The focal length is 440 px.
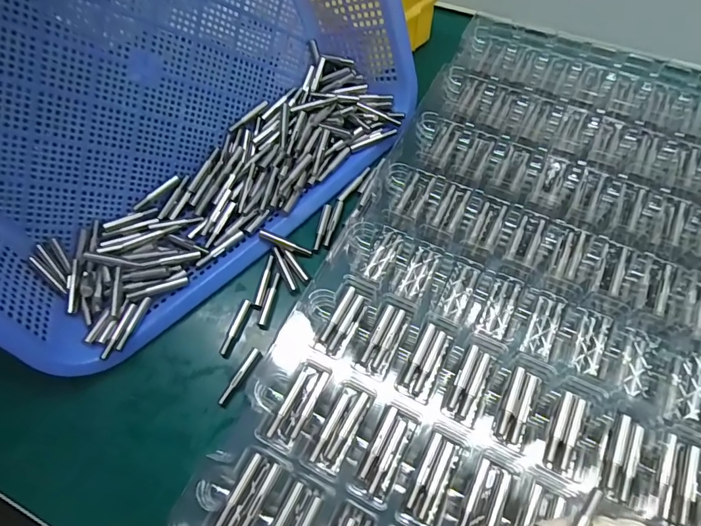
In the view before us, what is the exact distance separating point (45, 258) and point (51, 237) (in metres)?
0.016

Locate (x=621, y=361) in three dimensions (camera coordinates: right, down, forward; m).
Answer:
(0.174, 0.063, 0.284)

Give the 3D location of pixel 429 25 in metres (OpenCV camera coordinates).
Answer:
(0.079, -0.238, 0.445)

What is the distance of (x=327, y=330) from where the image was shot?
29.5 cm

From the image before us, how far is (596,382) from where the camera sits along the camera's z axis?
10.90 inches

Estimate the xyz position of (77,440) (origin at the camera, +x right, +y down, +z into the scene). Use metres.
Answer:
(-0.186, 0.121, 0.303)

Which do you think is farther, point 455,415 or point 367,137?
point 367,137

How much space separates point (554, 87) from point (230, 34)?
0.935ft

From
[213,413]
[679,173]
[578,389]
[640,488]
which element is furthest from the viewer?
[679,173]

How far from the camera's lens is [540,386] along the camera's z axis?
0.895 ft

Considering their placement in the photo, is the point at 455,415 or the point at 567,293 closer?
the point at 455,415

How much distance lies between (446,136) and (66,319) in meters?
0.330

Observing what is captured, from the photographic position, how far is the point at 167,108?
34.6cm

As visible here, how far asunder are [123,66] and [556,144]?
0.341 meters

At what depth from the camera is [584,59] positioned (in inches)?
15.81

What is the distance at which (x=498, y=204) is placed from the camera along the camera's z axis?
34.4cm

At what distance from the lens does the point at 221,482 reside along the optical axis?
0.825 ft

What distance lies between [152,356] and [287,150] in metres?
0.194

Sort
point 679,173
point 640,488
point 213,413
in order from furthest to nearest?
point 679,173, point 213,413, point 640,488

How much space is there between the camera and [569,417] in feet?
0.865

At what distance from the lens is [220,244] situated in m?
0.352

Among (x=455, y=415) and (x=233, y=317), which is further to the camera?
(x=233, y=317)

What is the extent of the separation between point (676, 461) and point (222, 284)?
0.315 meters
